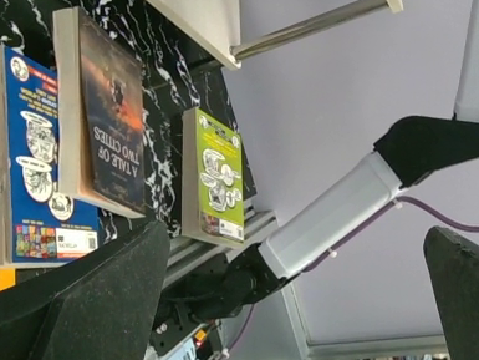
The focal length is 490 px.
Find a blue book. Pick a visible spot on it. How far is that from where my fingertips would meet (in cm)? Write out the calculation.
Where the fingertips would meet: at (296, 238), depth ≈ 14.9 cm
Blue book: at (50, 227), depth ≈ 44.8 cm
Ahead = object depth - fingertip depth = 44.8 - 14.9 = 29.9 cm
Right of the fingertips ≈ -23.3 cm
Down from the fingertips ≈ 2.9 cm
Straight-line distance = √(ahead² + right² + down²) = √(29.9² + (-23.3)² + 2.9²) = 38.0 cm
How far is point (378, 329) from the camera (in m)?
0.922
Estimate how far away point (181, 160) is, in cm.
72.4
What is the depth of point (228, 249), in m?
0.796
